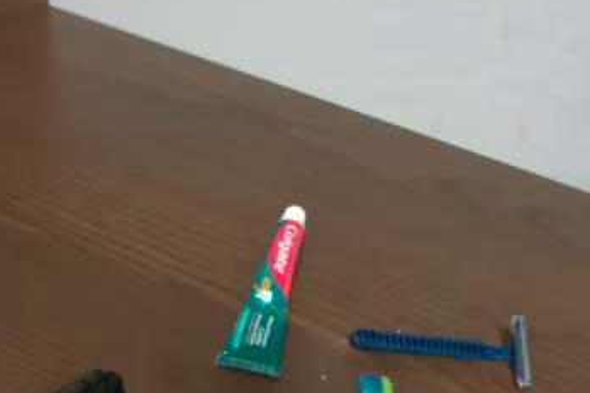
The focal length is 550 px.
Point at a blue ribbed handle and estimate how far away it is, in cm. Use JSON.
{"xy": [367, 337], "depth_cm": 33.3}
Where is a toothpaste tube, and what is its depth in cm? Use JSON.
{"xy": [250, 353], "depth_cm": 29.6}
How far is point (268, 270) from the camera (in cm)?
34.1
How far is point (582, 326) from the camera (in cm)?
40.6
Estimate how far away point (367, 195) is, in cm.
48.6
